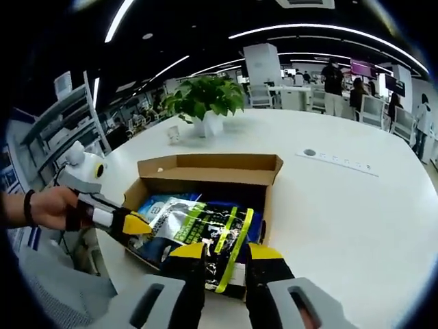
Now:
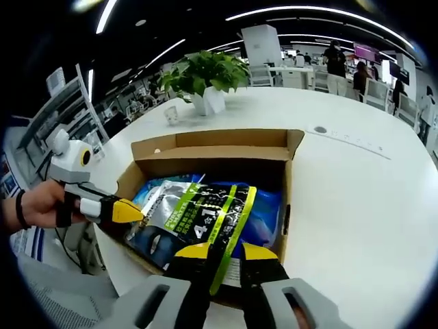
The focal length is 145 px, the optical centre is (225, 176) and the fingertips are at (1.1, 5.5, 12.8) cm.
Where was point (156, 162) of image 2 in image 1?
[160, 181]
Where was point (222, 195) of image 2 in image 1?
[225, 214]
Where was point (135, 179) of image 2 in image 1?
[140, 194]
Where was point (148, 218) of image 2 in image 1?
[155, 230]
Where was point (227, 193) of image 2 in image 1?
[229, 213]
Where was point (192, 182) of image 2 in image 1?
[192, 200]
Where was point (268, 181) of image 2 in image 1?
[253, 201]
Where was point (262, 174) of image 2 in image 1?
[249, 196]
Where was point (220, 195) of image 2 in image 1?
[222, 214]
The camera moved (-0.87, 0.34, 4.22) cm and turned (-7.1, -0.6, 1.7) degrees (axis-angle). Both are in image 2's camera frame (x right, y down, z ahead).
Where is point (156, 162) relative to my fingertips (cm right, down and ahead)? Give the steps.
Same point in image 1: (160, 181)
Lens distortion: small
Without the rotation = (160, 181) rotated by (7.1, 0.6, -1.7) degrees = (162, 165)
Disparity in x = 162 - 156 = 6 px, too small to triangulate
Depth ≈ 24.0 cm
Right of the camera ≈ -12.5 cm
Down from the camera ≈ -2.4 cm
Offset = (right, down, depth) - fingertips = (-12.5, -2.4, 24.0) - (1.1, 5.5, 12.8) = (-13.6, -7.9, 11.2) cm
If I closed now, would that point be between the fingertips? no
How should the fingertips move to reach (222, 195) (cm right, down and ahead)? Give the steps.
Same point in image 1: (225, 214)
Lens distortion: small
Without the rotation = (225, 214) rotated by (7.1, 0.6, -1.7) degrees = (227, 195)
Disparity in x = 227 - 222 = 5 px, too small to triangulate
Depth ≈ 16.4 cm
Right of the camera = (x - centre x) * depth / focal length = (222 - 225) * 16.4 / 145 = -0.3 cm
Down from the camera = (y - centre y) * depth / focal length = (195 - 176) * 16.4 / 145 = 2.1 cm
Offset = (right, down, depth) - fingertips = (-0.3, 2.1, 16.4) - (1.1, 5.5, 12.8) = (-1.4, -3.4, 3.6) cm
If I closed now, would that point be between the fingertips? no
